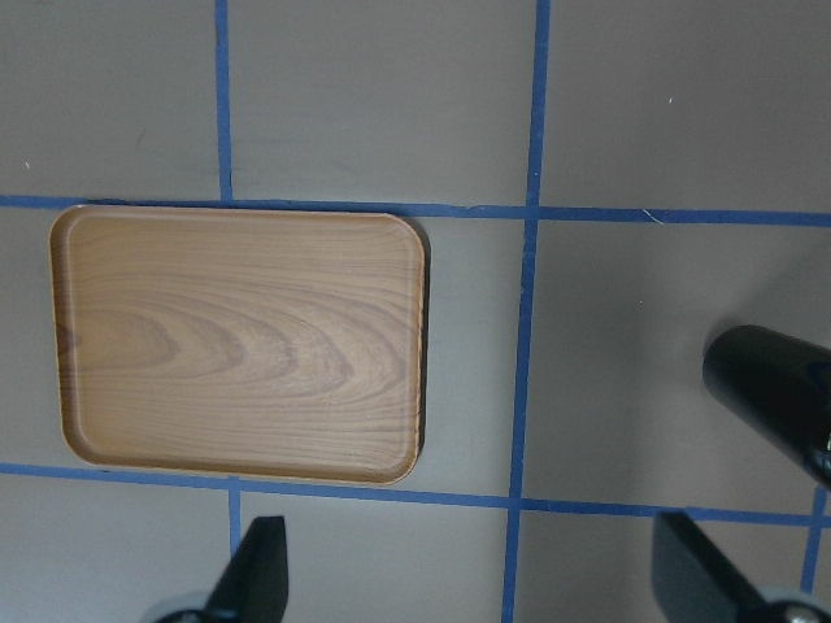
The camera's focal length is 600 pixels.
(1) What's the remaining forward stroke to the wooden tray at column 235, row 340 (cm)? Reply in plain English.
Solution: Ignoring sideways offset, the wooden tray at column 235, row 340 is ahead of the fingertips along the approach axis by 33.9 centimeters.
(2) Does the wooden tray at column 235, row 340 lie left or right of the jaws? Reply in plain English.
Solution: To center on the wooden tray at column 235, row 340, the arm must translate left.
